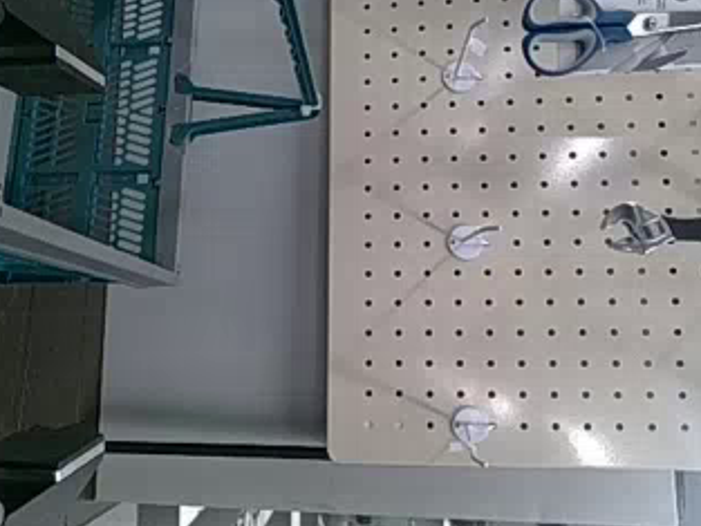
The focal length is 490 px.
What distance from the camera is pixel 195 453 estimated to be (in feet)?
1.563

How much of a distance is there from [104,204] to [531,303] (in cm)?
39.1

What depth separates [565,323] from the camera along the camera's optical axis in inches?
18.23

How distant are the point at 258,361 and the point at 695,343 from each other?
42.5 cm

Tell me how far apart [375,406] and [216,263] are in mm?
232

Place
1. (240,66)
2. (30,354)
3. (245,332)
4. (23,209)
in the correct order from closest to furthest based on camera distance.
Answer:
(23,209)
(30,354)
(245,332)
(240,66)

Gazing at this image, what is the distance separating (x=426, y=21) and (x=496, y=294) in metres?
0.296

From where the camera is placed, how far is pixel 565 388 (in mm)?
456

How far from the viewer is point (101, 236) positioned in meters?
0.383

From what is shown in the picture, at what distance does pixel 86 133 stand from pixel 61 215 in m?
0.074

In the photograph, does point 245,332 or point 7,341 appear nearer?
point 7,341

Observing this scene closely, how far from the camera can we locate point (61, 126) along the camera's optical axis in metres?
0.405

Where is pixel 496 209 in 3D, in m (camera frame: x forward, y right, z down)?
(0.481, 0.143, -0.053)

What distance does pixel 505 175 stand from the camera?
19.09 inches

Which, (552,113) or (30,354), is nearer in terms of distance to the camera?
(30,354)

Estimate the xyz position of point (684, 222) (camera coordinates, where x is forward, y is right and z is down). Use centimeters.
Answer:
(38.4, 26.2, -3.2)

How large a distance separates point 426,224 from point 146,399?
354 millimetres

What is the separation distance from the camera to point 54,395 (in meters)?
0.459

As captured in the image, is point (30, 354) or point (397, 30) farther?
point (397, 30)

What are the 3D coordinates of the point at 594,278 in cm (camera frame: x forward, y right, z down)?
(46.7, 23.3, 1.5)

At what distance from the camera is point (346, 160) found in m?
0.499

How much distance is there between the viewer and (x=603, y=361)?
45.7 centimetres

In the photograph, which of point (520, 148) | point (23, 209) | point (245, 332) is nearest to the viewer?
point (23, 209)
